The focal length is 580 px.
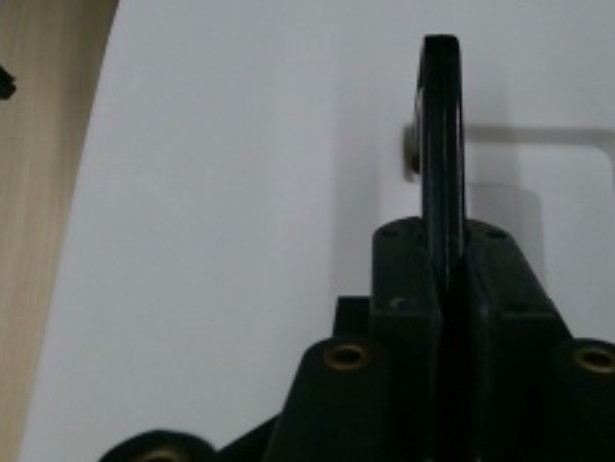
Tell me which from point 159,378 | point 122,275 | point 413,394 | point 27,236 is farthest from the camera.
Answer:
point 27,236

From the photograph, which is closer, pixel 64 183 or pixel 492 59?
pixel 492 59

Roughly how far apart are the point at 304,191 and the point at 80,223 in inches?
2.19

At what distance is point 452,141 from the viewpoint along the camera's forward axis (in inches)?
4.01

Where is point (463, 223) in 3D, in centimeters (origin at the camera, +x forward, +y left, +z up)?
(9.5, -2.7, 0.1)

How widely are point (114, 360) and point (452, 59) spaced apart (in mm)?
87

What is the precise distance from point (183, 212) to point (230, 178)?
0.013m

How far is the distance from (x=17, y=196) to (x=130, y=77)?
0.193m

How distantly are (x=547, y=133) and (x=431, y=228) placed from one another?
0.215ft

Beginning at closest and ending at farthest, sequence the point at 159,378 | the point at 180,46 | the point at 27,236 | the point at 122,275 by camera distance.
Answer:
the point at 159,378
the point at 122,275
the point at 180,46
the point at 27,236

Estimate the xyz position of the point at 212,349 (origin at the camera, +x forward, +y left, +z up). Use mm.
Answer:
(115, 18, -23)

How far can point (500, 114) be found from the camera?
0.140m

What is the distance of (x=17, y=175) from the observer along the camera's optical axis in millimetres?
323

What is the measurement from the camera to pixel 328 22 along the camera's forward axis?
0.508ft

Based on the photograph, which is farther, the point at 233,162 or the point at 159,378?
the point at 233,162

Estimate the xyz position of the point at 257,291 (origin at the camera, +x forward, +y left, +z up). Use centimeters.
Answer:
(12.1, 1.0, -1.3)

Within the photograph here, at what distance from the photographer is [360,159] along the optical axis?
0.136 m

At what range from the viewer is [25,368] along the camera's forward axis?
11.42 inches

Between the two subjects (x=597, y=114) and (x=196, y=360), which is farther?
(x=597, y=114)

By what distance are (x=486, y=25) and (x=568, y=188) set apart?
0.051m

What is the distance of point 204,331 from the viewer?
0.386 feet

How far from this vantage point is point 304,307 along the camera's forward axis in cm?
11.9

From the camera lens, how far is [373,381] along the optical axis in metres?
0.065
